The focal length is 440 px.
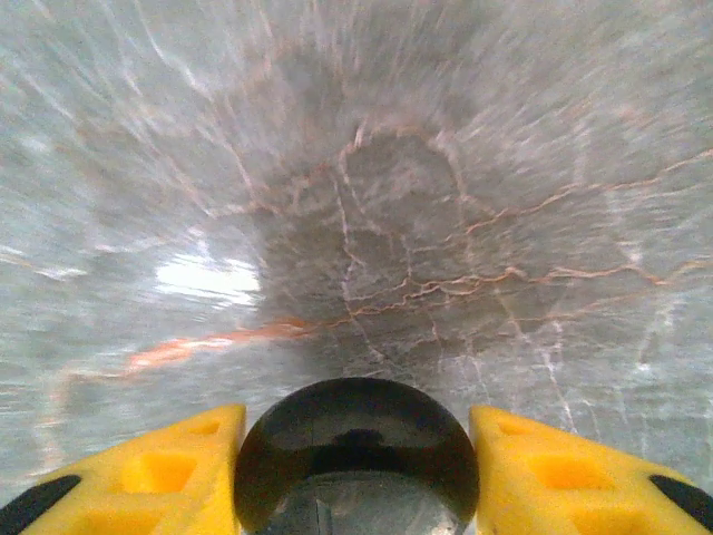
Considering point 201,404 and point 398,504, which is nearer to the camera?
point 398,504

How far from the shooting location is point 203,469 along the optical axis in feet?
0.216

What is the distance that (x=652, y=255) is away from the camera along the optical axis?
9.3cm

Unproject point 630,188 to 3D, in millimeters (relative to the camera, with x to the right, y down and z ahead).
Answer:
(54, -15, 87)

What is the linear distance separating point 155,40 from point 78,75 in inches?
0.72

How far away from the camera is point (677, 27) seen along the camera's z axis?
75 millimetres

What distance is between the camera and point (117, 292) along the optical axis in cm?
10.8

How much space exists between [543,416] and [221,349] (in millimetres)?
86

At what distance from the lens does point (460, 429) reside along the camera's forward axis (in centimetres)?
8.6

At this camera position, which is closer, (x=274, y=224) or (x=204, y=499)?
(x=204, y=499)

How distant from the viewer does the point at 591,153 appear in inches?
3.34

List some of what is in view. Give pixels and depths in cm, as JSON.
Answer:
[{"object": "glossy black rounded case", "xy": [354, 461], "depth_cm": 7.4}]

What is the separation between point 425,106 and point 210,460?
0.073 metres

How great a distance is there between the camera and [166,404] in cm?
12.3

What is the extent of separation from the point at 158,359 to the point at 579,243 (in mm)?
108

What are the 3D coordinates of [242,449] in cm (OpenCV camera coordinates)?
(-2.2, 3.4, 8.0)

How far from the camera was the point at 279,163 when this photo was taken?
0.091 metres
